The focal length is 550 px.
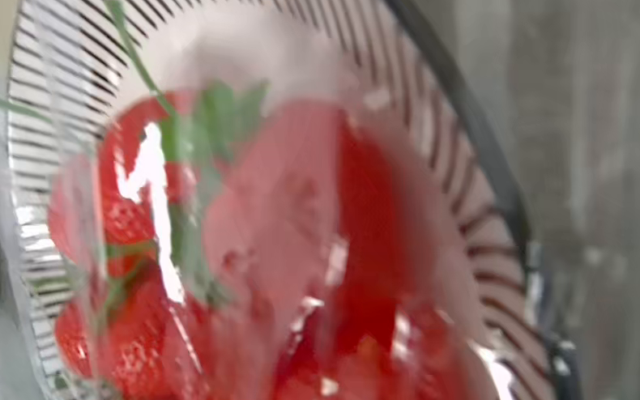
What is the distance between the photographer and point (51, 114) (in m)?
0.179

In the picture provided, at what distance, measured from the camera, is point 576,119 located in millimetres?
96

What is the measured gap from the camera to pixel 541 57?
0.323 feet

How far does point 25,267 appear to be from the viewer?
0.213m

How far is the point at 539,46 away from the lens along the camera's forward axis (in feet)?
0.324

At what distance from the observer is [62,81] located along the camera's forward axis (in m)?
0.171

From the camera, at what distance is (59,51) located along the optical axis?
0.552ft

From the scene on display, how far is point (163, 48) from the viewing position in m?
0.138
